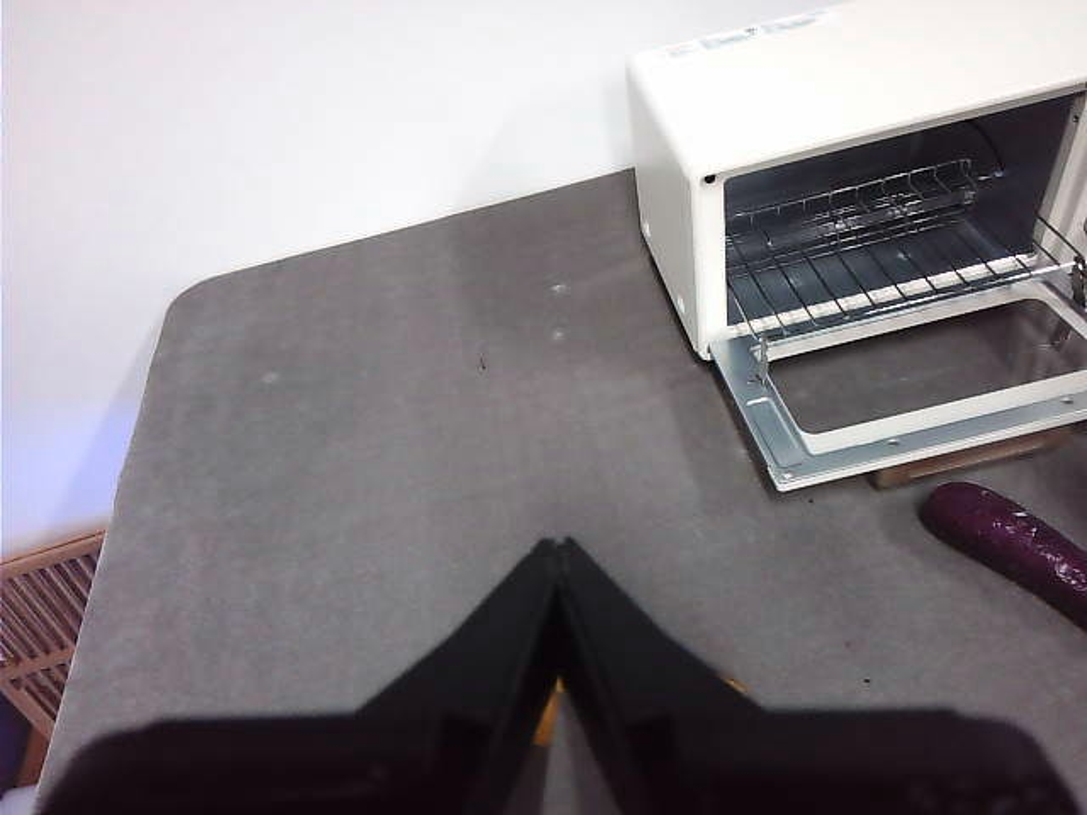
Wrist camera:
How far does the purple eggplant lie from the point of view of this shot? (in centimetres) Its depth is about 48.4 cm.
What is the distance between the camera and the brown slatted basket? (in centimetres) Around 106.4 cm.
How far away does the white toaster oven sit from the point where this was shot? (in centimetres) I'd estimate 71.7 cm.
